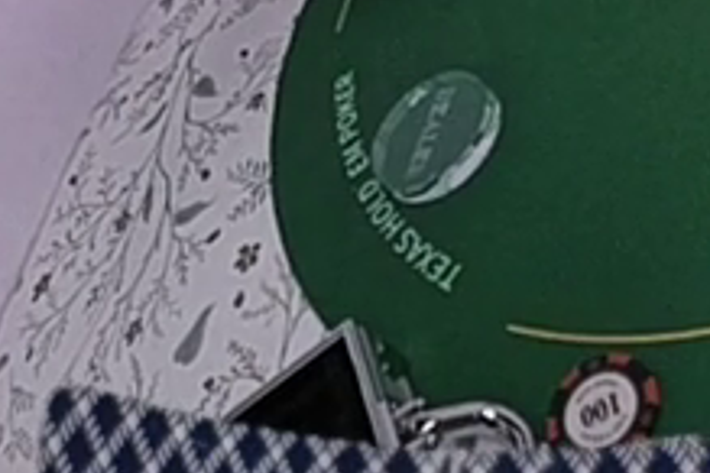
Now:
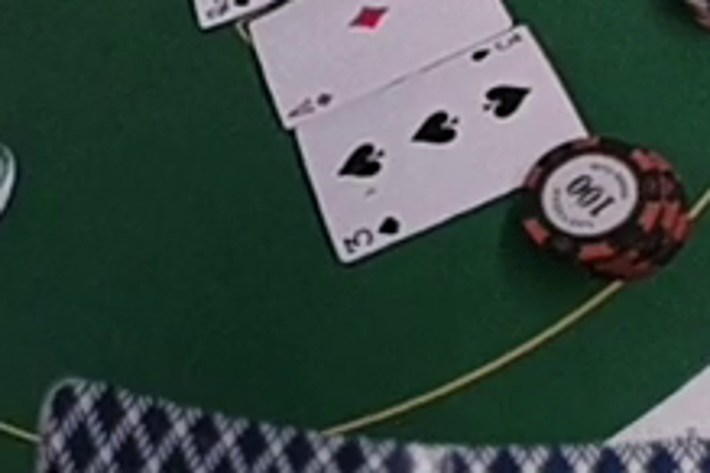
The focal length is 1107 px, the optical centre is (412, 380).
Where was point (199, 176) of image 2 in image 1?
[685, 87]
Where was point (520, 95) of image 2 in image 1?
out of view
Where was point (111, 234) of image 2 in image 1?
[607, 148]
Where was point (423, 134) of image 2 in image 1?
out of view
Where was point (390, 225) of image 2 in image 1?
out of view
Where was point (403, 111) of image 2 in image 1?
out of view
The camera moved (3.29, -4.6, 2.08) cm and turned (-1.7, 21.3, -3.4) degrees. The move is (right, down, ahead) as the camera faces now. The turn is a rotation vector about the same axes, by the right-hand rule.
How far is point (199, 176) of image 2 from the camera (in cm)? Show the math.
Same point in image 1: (685, 87)
Lens distortion: too large to triangulate
Estimated depth: about 36.9 cm
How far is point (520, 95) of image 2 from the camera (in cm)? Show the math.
Same point in image 1: out of view, so can't triangulate
Estimated depth: about 33.9 cm
